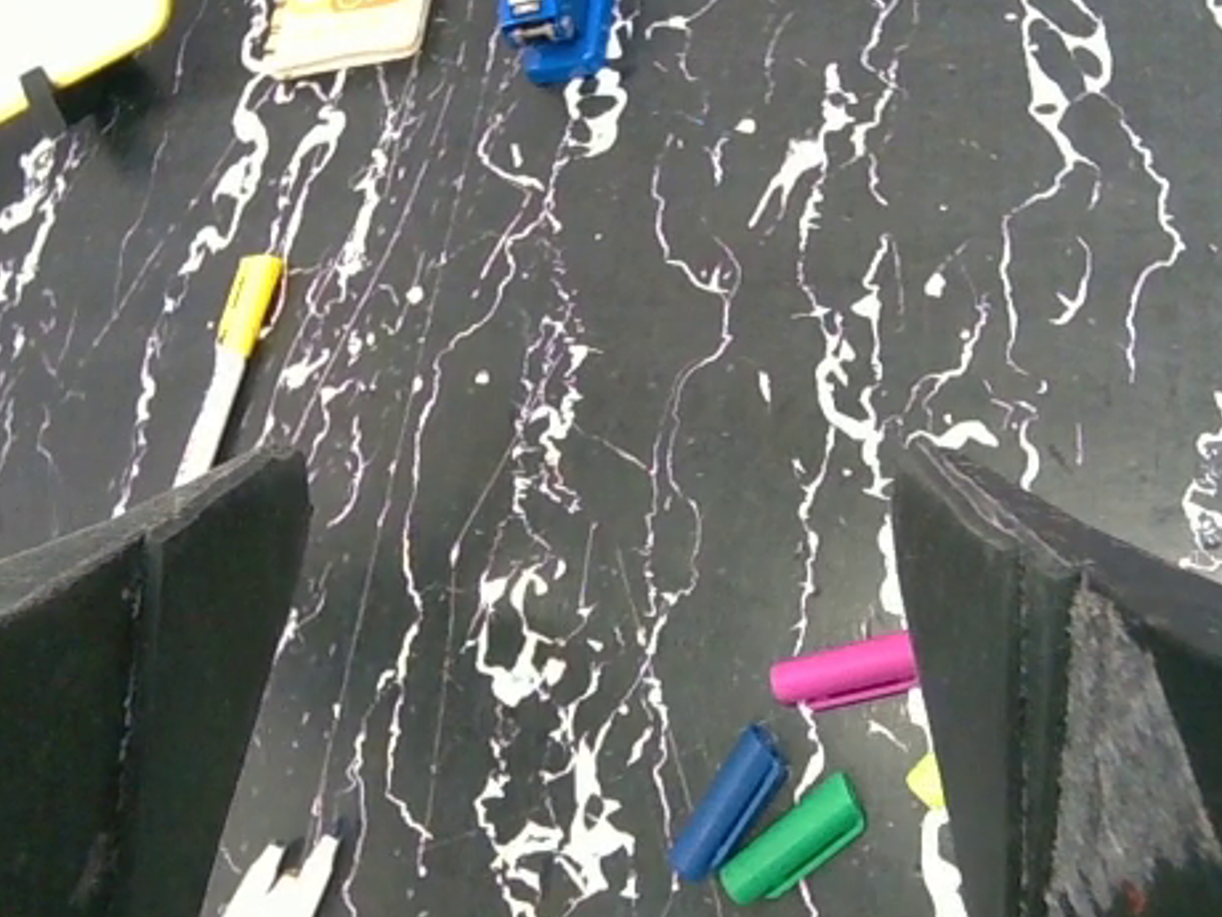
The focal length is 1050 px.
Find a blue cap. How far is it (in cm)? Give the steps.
Position in the image: (755, 769)
Edge pixels: (687, 879), (774, 739)
Size in the image = √((774 - 687)² + (879 - 739)²) = 165 px
Real size ≈ 4.2 cm
Distance from the camera = focal length × real size / size in the image = 1050 × 4.2 / 165 = 26.7 cm
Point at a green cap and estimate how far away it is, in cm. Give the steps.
Position in the image: (827, 817)
Edge pixels: (730, 897), (855, 797)
Size in the image = √((855 - 730)² + (897 - 797)²) = 160 px
Real size ≈ 4.1 cm
Distance from the camera = focal length × real size / size in the image = 1050 × 4.1 / 160 = 26.9 cm
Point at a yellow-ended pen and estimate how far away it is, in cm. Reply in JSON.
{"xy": [261, 272], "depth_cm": 40.9}
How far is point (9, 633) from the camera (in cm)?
7.8
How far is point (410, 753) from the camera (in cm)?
32.3
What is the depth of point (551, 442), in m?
0.344
